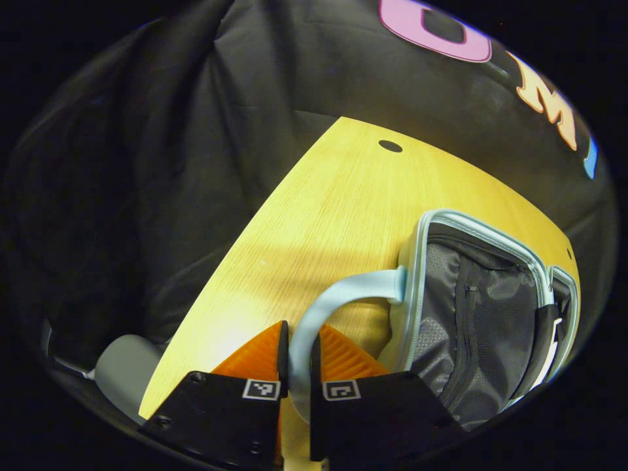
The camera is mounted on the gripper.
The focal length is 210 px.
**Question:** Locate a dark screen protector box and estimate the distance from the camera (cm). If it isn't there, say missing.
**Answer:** missing

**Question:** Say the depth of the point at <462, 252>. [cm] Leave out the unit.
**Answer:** 18.5

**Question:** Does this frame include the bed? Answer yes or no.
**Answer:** No

